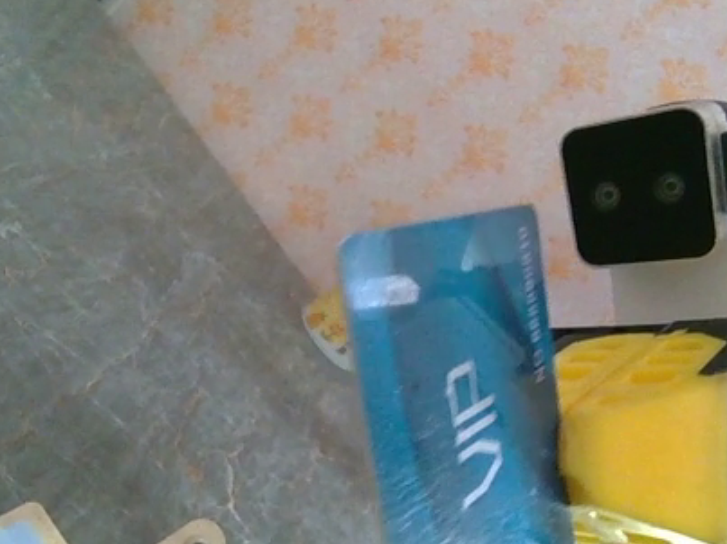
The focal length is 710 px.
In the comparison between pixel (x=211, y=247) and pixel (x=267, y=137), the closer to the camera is pixel (x=211, y=247).
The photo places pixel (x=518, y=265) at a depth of 11 cm.
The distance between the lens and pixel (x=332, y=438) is 54 cm.
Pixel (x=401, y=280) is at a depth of 9 cm.
